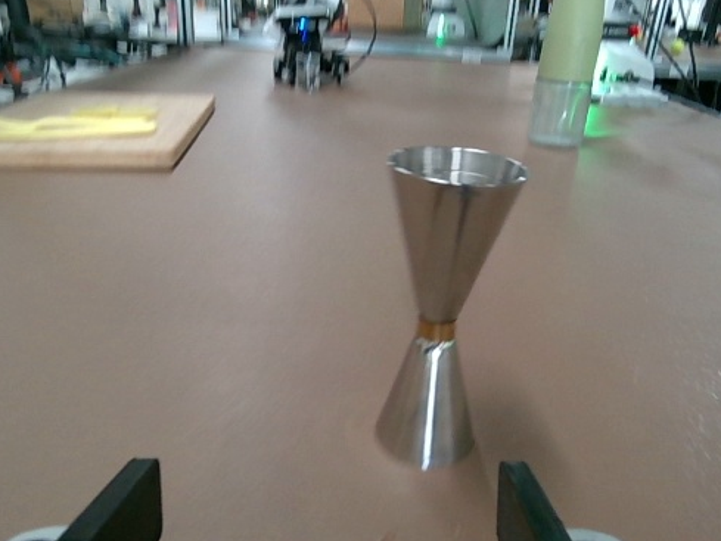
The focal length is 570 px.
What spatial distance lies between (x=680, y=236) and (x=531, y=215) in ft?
0.392

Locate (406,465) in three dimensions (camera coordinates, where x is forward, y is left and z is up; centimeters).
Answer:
(22.3, -1.8, -7.5)

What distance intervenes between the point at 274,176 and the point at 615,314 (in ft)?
1.129

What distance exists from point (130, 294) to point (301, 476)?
0.176m

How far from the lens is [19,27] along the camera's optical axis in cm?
124.6

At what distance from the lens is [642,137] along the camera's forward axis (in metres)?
0.816

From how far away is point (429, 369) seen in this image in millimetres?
228

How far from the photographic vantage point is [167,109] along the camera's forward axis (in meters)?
0.741

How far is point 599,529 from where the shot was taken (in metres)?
0.198

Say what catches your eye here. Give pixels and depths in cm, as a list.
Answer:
- jigger [443, 307]: 21.1 cm

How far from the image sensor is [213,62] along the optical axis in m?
1.390

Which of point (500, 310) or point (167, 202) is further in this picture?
point (167, 202)

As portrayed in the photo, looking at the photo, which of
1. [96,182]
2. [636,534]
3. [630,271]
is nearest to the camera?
[636,534]

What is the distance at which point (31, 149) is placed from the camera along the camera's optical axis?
0.547m

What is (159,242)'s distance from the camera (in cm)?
40.2

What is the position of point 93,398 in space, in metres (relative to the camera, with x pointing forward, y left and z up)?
(0.249, 0.115, -0.055)

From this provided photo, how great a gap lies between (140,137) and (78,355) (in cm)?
37.7
